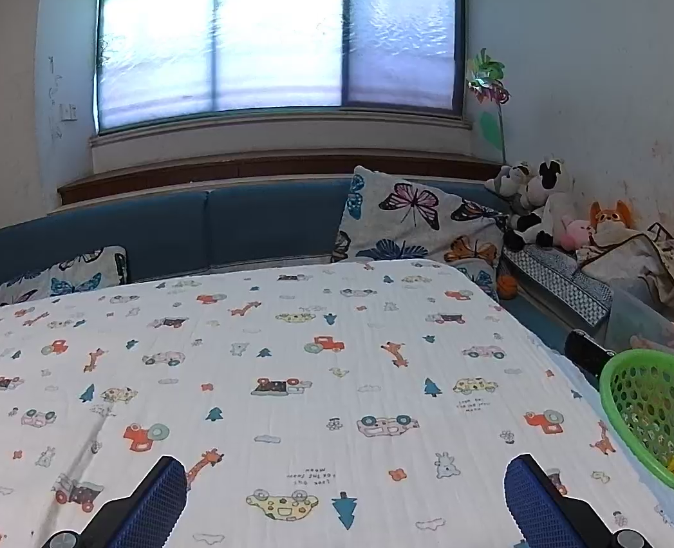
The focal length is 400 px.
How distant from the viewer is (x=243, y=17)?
1.766 meters

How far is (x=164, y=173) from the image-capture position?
5.038 feet

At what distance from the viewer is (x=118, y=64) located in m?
1.714

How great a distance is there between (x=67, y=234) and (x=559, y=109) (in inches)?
76.11

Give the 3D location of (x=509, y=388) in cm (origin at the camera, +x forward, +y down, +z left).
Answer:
(36.7, 11.2, -17.8)

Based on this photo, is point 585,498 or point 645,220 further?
point 645,220

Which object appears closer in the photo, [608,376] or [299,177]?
[608,376]

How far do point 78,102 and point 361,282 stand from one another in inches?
73.43

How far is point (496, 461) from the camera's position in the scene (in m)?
0.277

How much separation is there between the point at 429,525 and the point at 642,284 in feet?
3.312

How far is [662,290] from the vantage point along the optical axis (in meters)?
0.843

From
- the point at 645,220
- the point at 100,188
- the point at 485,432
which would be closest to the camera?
the point at 485,432

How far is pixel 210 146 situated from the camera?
6.219ft

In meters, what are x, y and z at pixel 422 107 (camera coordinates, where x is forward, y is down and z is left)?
(2.098, -0.970, -0.474)

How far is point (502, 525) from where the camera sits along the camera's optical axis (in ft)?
0.712

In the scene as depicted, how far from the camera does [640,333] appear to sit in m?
0.735

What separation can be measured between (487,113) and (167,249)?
1460 mm
